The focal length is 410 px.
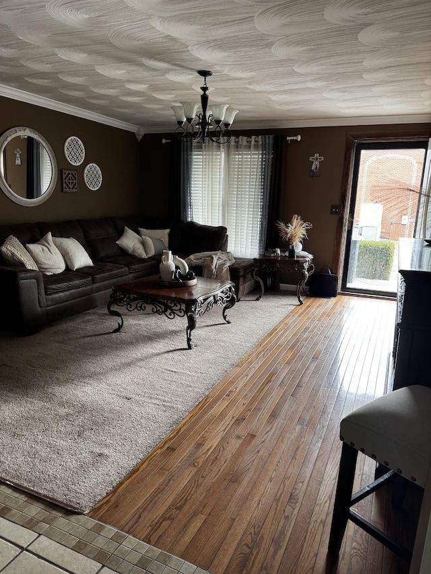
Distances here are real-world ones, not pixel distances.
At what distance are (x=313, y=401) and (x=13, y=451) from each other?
193 centimetres

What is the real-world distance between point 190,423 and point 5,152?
3.99m

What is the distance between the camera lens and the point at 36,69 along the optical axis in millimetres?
3777

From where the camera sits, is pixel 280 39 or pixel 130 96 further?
pixel 130 96

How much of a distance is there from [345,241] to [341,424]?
192 inches

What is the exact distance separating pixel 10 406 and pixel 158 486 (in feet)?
4.19

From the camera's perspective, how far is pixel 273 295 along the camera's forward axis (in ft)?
19.9

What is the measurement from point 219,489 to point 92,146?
214 inches

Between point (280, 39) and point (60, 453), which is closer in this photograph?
point (60, 453)

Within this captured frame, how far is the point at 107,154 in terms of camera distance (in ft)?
21.1

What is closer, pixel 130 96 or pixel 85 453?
pixel 85 453

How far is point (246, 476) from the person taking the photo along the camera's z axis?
6.95 ft

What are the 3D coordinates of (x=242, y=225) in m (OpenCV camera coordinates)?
(0.43, -0.97, 6.52)

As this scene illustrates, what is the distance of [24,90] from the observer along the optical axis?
15.5 ft

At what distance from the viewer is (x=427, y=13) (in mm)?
2330

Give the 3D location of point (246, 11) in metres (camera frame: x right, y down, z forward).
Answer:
(0.18, -1.62, 2.42)

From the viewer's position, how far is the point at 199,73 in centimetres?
362

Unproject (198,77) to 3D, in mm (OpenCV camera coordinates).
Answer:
(-157, -1917, 3764)

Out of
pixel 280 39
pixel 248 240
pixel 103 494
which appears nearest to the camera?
pixel 103 494

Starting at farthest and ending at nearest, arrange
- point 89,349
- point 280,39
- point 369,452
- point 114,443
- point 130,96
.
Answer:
point 130,96 > point 89,349 > point 280,39 > point 114,443 > point 369,452

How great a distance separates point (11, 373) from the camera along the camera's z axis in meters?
3.19

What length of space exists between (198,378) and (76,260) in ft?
8.42

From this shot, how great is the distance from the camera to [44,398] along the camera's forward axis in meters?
2.84
